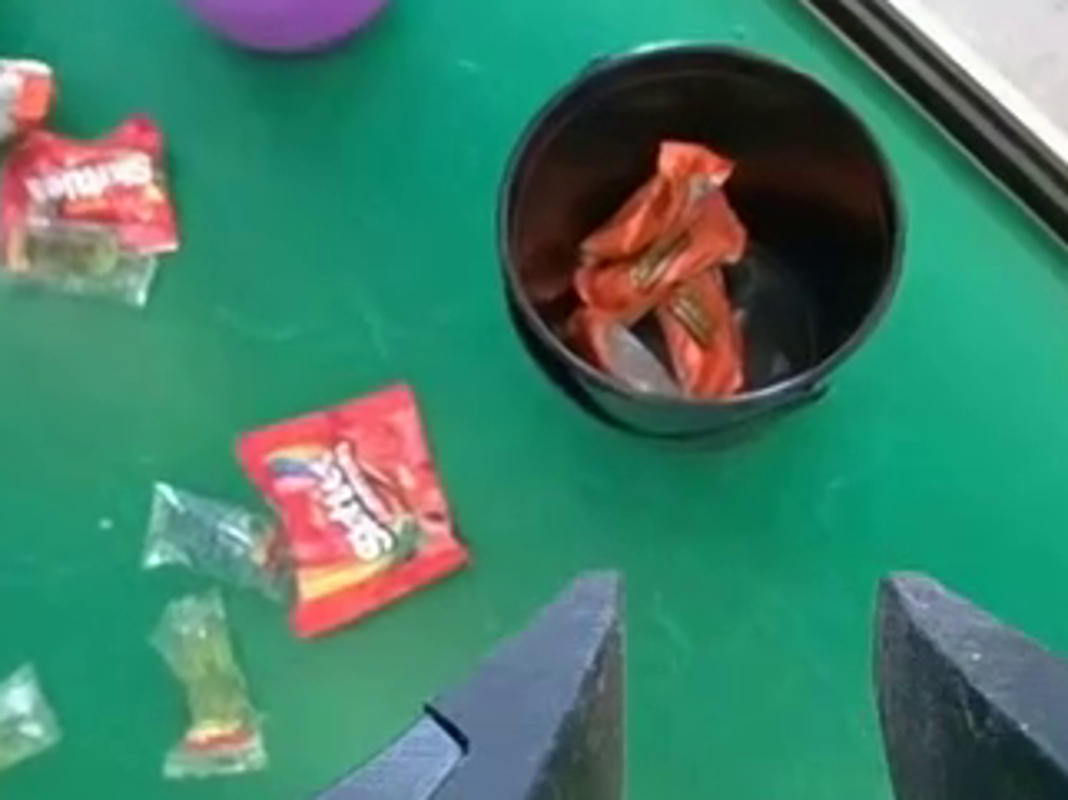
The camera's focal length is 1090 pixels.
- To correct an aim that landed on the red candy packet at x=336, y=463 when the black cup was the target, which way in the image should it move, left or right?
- right
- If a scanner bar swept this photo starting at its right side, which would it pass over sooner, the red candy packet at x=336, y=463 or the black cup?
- the black cup
